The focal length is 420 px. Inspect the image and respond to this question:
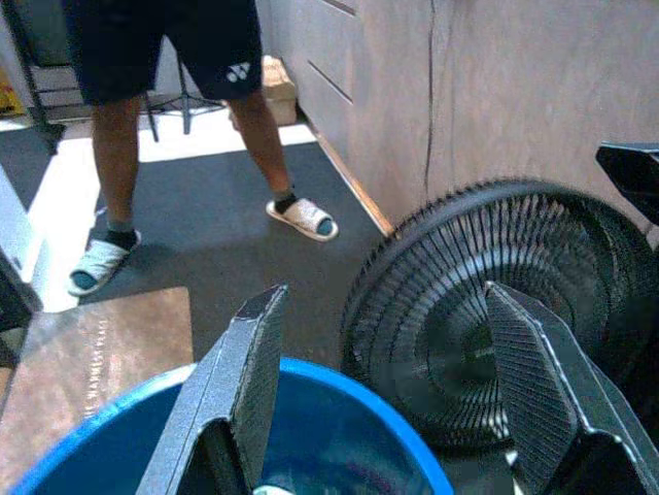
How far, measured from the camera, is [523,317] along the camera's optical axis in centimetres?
9.0

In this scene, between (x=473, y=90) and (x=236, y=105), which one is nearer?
(x=473, y=90)

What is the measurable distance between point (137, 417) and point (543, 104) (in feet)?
2.192

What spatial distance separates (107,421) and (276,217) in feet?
3.478

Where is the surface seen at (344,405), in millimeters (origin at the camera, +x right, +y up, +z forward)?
(10, -130, 344)

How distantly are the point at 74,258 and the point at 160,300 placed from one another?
13.36 inches

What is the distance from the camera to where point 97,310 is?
1055 millimetres

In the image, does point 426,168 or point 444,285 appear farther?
point 426,168

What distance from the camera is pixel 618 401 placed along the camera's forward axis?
0.231 feet

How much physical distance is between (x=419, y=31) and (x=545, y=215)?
0.706 meters

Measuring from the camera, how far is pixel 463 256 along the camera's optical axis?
1.233 ft

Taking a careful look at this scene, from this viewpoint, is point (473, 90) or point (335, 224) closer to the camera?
point (473, 90)

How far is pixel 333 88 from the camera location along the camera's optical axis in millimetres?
1471

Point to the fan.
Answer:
[484, 339]

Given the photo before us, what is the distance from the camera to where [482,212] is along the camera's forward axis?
362mm

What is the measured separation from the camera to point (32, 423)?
84.0 cm

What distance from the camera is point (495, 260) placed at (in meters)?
0.379

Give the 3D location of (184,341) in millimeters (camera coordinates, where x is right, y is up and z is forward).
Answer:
(-348, -224, 991)
